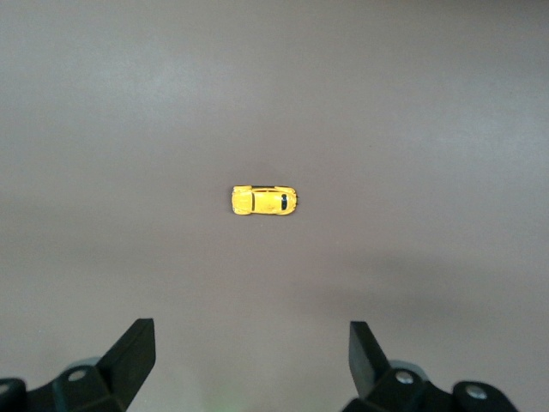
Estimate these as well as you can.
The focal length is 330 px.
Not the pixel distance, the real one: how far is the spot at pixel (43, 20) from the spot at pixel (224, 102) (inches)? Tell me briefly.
Around 12.5 inches, point to point.
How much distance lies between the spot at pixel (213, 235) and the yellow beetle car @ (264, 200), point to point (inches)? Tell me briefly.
About 4.7 inches.
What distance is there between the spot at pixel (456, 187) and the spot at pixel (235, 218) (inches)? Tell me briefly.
Looks like 14.7 inches.
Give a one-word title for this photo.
Car
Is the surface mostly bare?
Yes, mostly bare.
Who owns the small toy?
Can't tell from the photo.
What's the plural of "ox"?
It's "oxen".
